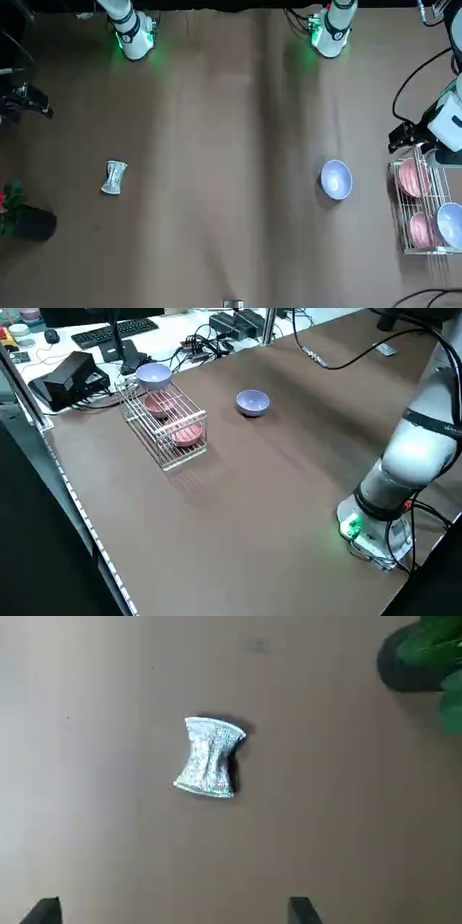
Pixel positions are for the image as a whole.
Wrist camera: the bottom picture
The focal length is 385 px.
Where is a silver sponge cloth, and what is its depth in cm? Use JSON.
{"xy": [208, 756], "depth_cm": 59.2}
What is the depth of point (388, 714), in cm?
59.1
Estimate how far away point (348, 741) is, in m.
0.600
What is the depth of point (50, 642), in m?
0.594
